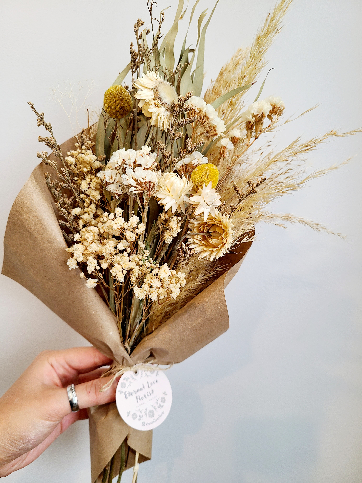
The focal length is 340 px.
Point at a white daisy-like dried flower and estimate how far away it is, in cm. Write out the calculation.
Location: (156, 98)
Endpoints: (147, 72), (167, 130)
Apparent span = sqrt((167 - 147)^2 + (130 - 72)^2) = 61 px
Real span ≈ 4.5 cm
Distance = focal length * real span / apparent span = 340 * 4.5 / 61 = 25.1 cm
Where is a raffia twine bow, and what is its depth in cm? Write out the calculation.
Location: (123, 369)
Endpoints: (101, 376), (173, 364)
Apparent span = sqrt((173 - 101)^2 + (376 - 364)^2) = 73 px
Real span ≈ 6.9 cm
Distance = focal length * real span / apparent span = 340 * 6.9 / 73 = 32.1 cm
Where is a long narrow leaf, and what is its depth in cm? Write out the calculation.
Location: (187, 74)
Endpoints: (183, 95), (206, 8)
Apparent span = sqrt((206 - 183)^2 + (95 - 8)^2) = 90 px
Real span ≈ 7.3 cm
Distance = focal length * real span / apparent span = 340 * 7.3 / 90 = 27.6 cm
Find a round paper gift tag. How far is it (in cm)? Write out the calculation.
Location: (144, 398)
Endpoints: (141, 430), (145, 370)
Apparent span = sqrt((145 - 141)^2 + (430 - 370)^2) = 60 px
Real span ≈ 5.7 cm
Distance = focal length * real span / apparent span = 340 * 5.7 / 60 = 32.3 cm
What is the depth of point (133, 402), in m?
0.313
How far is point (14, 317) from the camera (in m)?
0.384
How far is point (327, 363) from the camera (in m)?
0.448
